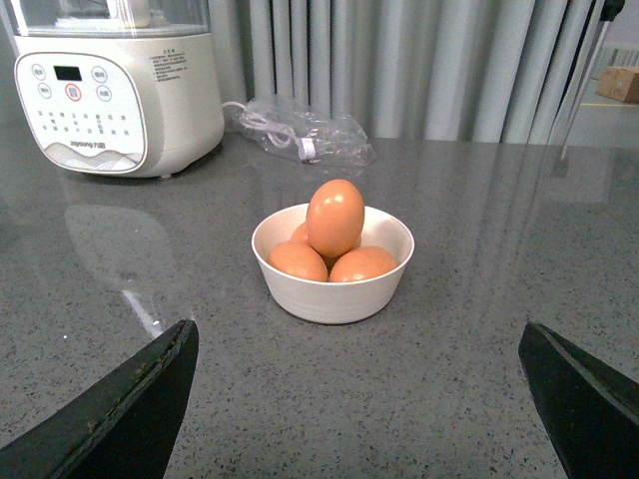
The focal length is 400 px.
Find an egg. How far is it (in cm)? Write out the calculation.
Pixel: (335, 207)
Opposite edges: (334, 180), (334, 256)
Span in the image = 256 - 180 = 76 px
Actual span: about 5.5 cm
Distance = focal length * actual span / span in the image = 400 * 5.5 / 76 = 28.9 cm
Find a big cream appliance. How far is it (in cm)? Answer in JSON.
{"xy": [116, 79], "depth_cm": 41.3}
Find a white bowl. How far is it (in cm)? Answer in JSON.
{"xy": [326, 303], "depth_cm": 25.7}
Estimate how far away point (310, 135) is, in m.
0.564
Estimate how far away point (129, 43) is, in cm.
40.8
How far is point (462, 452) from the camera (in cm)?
19.9
